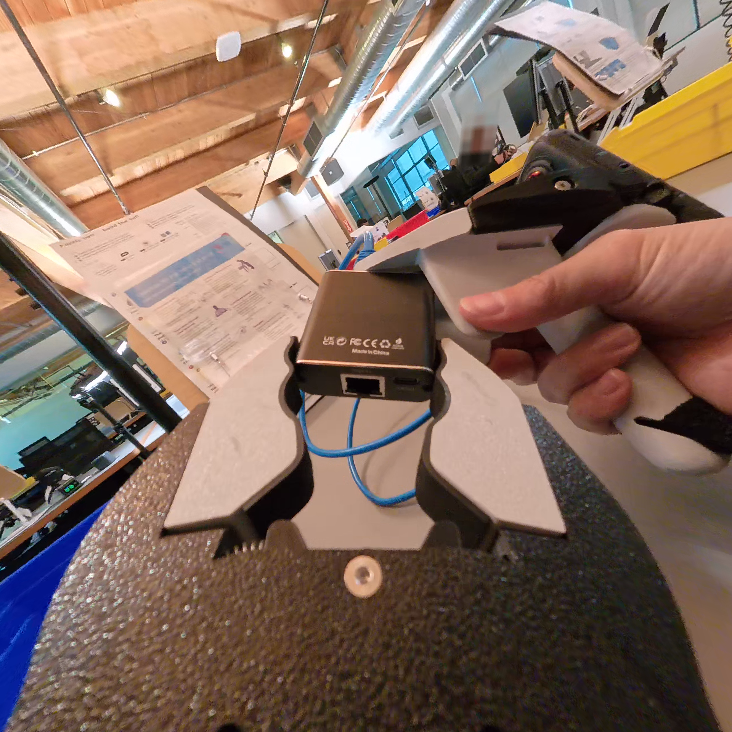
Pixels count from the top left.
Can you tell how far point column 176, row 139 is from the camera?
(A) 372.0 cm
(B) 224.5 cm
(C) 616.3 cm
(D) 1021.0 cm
A
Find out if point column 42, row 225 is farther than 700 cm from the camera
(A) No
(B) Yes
A
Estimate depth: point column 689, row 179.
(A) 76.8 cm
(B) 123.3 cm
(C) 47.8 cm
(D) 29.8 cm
C
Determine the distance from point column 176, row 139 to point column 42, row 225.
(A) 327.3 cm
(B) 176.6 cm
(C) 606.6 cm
B
